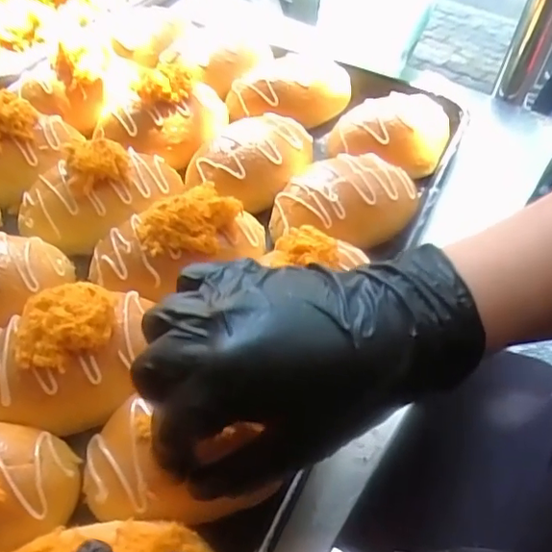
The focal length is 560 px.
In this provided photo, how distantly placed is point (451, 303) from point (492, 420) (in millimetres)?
208

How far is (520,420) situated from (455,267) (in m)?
0.208

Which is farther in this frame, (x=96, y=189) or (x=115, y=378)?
(x=96, y=189)

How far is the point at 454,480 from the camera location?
373 millimetres

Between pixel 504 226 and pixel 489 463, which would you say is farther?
pixel 489 463

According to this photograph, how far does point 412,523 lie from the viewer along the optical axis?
0.378 m

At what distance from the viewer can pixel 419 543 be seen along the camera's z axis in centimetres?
36.9

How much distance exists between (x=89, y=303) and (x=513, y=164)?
1.801 feet

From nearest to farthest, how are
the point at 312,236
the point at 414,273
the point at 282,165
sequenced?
the point at 414,273, the point at 312,236, the point at 282,165

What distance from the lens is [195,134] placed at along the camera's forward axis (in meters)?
0.490

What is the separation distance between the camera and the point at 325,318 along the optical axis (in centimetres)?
22.4

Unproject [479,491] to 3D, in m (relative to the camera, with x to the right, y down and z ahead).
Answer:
(0.128, 0.136, 0.356)

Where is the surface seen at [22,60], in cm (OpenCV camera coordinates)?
(-26.8, -22.8, 59.6)

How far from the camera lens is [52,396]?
31.5 centimetres

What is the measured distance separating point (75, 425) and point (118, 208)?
0.549ft

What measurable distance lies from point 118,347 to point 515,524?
0.251 meters

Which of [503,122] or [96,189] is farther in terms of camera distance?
[503,122]

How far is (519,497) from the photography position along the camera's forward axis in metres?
0.337

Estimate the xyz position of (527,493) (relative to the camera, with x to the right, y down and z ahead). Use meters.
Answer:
(0.150, 0.130, 0.335)

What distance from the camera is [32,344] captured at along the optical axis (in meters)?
0.309

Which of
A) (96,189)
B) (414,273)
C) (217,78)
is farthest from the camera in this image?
(217,78)

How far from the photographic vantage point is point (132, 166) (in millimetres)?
438

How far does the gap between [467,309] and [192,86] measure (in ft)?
1.156
